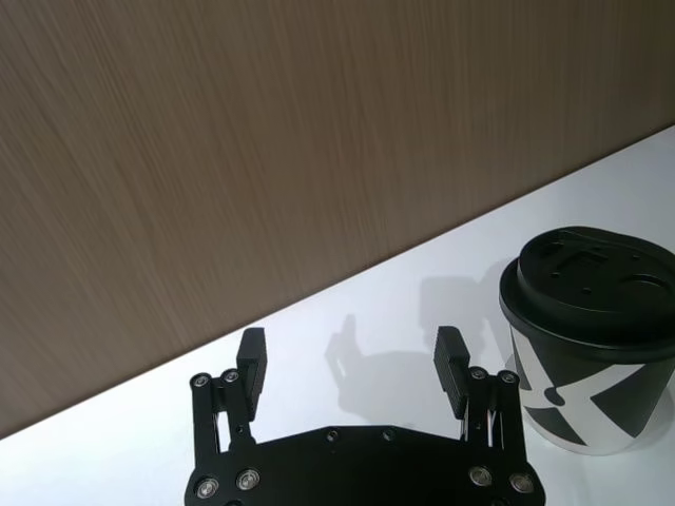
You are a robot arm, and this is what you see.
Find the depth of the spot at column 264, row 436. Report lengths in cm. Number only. 28.7
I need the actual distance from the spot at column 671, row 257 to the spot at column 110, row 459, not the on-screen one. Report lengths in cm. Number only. 36.8
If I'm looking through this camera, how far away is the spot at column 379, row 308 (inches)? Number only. 15.0
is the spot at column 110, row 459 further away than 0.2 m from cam yes
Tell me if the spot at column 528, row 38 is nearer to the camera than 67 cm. yes
